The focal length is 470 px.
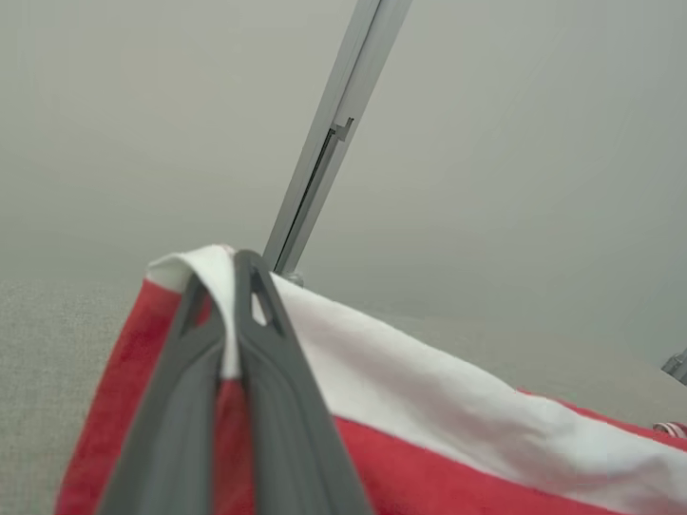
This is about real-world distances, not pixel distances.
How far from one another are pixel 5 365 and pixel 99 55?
1.313ft

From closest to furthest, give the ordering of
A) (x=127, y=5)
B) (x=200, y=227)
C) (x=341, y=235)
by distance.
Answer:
(x=127, y=5) < (x=200, y=227) < (x=341, y=235)

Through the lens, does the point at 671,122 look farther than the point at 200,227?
Yes

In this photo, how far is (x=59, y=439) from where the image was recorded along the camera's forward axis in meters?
0.21

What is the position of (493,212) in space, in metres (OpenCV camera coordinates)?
(0.242, -0.076, 0.840)

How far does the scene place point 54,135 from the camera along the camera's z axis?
1.660 feet

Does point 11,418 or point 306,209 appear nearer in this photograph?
point 11,418

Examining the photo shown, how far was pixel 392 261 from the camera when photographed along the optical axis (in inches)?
32.16

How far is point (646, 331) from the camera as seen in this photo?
116.5 centimetres

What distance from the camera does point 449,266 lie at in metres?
0.86

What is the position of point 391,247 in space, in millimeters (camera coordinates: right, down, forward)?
(75, -16, 800)

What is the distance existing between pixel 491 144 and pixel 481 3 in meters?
0.21

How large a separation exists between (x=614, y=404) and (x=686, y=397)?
7.18 inches

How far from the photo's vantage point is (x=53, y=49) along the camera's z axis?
1.520 ft

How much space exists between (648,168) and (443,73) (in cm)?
46.4

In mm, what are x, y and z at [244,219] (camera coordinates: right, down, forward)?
(-143, -54, 669)

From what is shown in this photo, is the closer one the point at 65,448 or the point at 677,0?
the point at 65,448

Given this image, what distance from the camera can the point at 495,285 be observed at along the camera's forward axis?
92.7cm

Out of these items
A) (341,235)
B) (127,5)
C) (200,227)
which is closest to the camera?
(127,5)

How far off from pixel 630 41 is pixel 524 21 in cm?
19.4

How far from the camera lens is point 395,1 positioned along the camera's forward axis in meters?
0.60

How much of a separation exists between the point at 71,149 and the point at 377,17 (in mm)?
425

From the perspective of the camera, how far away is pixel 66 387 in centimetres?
24.1
